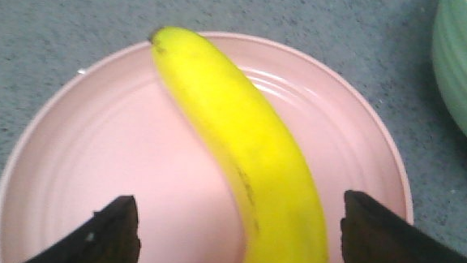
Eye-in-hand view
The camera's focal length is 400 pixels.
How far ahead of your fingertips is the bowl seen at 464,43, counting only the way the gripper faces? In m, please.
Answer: 0.093 metres
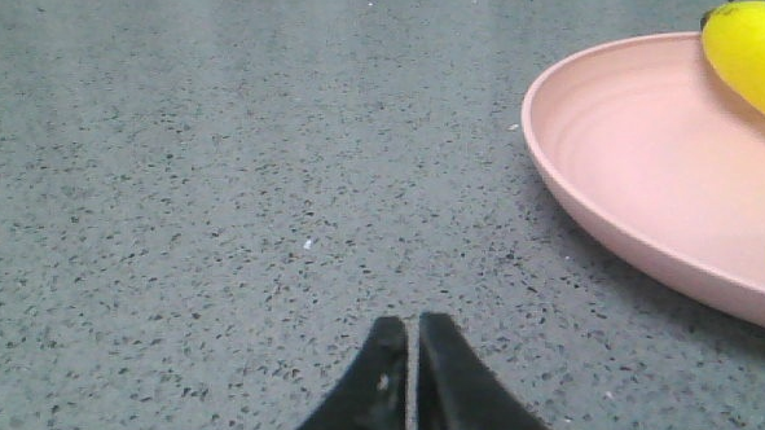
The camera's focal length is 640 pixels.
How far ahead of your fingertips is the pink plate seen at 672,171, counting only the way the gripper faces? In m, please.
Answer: 0.143 metres
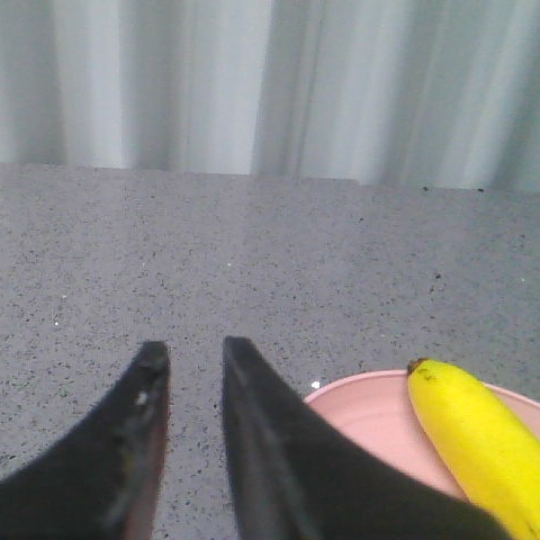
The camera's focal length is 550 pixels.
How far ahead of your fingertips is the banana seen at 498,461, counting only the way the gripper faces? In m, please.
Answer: 0.104 metres
